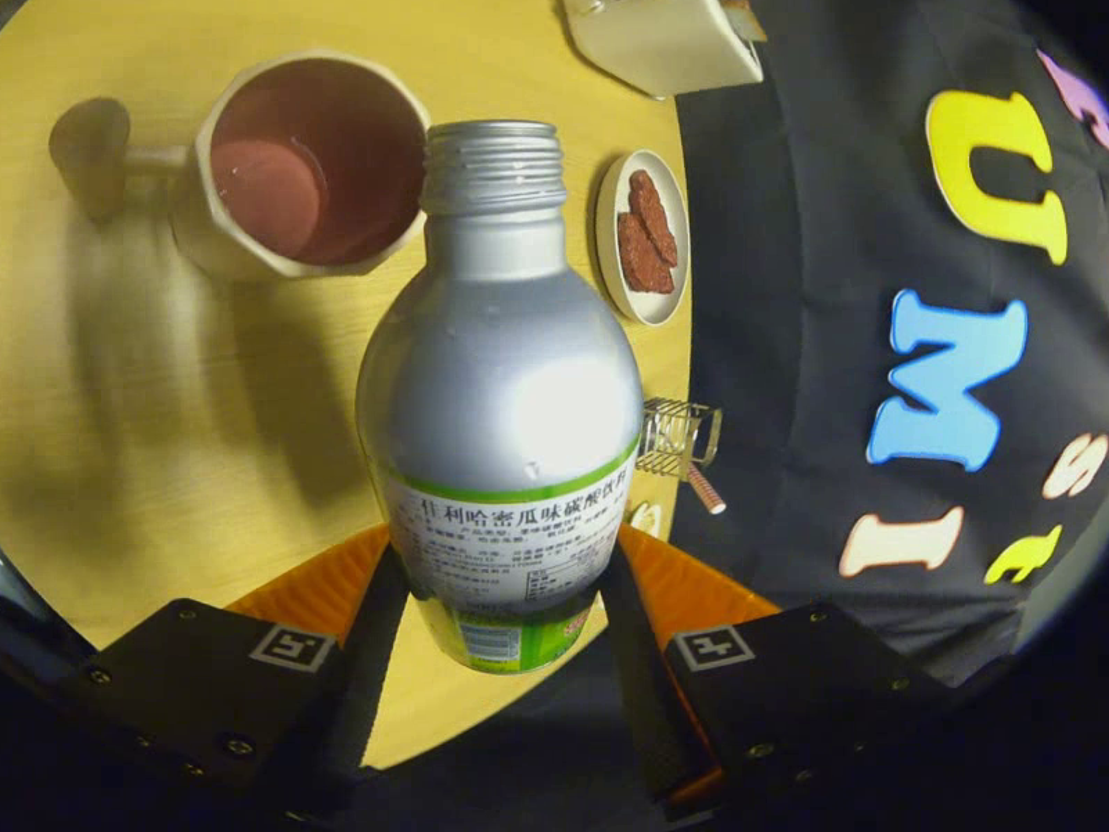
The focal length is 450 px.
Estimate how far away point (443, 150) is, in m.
0.076
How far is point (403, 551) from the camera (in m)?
0.103
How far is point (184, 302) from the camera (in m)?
0.197
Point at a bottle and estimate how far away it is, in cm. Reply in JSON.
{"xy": [496, 377], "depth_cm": 7.6}
